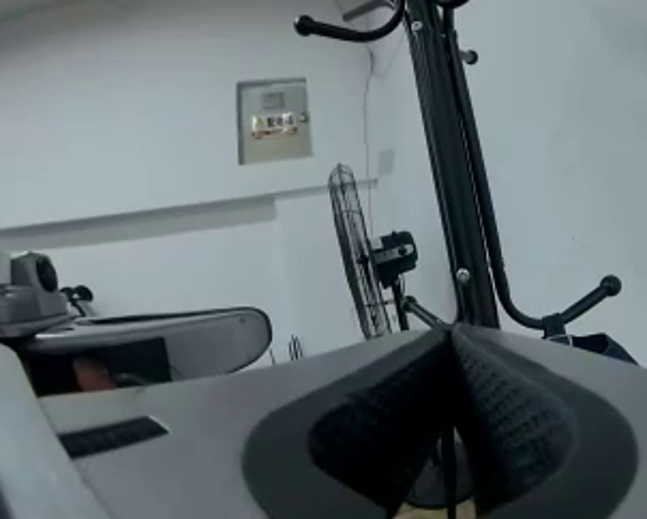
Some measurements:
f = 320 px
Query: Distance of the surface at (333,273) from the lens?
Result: 252 cm.
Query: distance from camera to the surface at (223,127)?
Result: 244 cm.
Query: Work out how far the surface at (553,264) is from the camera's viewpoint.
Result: 73 cm.
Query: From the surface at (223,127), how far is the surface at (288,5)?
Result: 121 cm.
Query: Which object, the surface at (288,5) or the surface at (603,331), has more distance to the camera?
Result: The surface at (288,5).
